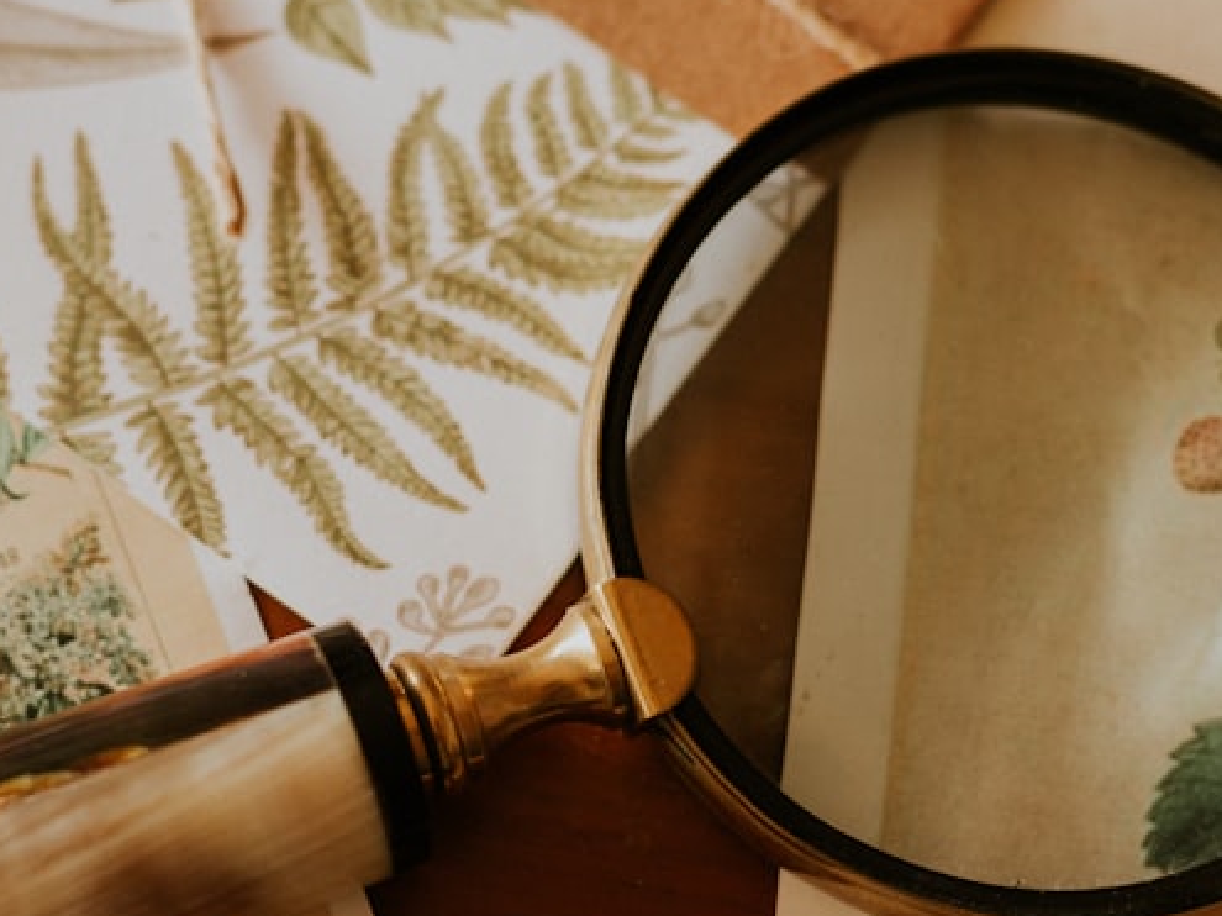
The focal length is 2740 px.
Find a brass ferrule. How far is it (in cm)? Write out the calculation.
Pixel: (549, 680)
Edges: (406, 732), (692, 630)
Span in pixels = sqrt((692 - 406)**2 + (732 - 630)**2) = 304 px
Actual span ~ 3.1 cm
Depth = focal length * actual span / span in pixels = 2740 * 3.1 / 304 = 27.9 cm
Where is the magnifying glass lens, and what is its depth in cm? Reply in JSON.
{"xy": [1045, 504], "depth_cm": 29.6}
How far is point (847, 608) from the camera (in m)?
0.294
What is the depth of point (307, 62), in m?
0.328
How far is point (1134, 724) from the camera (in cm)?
29.1
